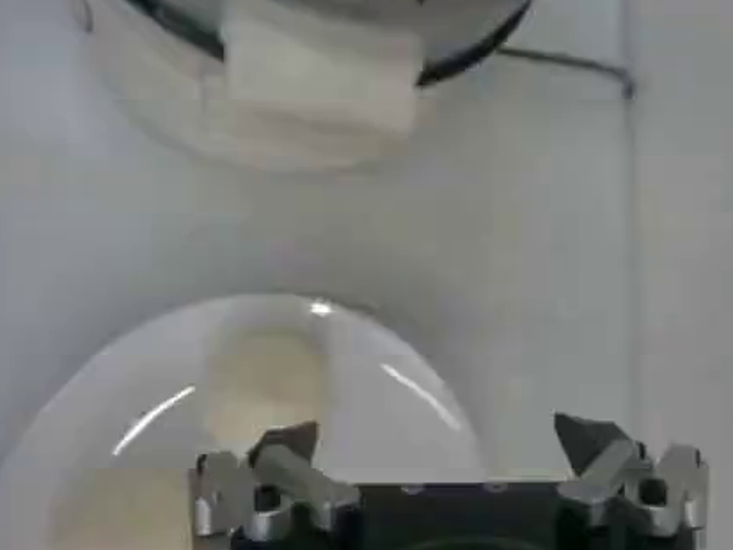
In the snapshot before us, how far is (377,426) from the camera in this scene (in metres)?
0.409

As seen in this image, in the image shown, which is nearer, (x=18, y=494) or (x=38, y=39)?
(x=18, y=494)

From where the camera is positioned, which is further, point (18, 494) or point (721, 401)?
point (721, 401)

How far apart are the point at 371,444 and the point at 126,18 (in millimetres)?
296

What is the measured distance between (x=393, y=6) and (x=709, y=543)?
433 millimetres

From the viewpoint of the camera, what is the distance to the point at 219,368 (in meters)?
0.384

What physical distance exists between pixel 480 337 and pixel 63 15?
37.6 centimetres

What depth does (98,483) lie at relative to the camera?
1.170 feet

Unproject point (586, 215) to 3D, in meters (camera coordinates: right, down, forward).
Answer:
(0.198, -0.053, 0.508)

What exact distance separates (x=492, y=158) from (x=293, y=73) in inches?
11.41

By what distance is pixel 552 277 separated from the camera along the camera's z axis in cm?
48.5

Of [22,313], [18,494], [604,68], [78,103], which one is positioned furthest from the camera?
[604,68]

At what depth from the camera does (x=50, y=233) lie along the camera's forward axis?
384 millimetres

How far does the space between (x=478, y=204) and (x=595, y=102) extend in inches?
6.78

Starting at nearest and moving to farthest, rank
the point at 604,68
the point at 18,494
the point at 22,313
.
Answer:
the point at 18,494 < the point at 22,313 < the point at 604,68

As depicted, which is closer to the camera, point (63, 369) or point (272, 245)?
point (63, 369)

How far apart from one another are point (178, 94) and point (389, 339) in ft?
0.676

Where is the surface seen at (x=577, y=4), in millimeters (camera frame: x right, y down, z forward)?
(205, -261, 549)

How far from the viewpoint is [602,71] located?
1.780 feet

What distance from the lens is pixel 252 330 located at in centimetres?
38.7

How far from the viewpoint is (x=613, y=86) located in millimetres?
545

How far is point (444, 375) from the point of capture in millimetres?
440

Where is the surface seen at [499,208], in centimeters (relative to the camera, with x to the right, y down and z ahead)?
(11.3, -5.6, 48.3)
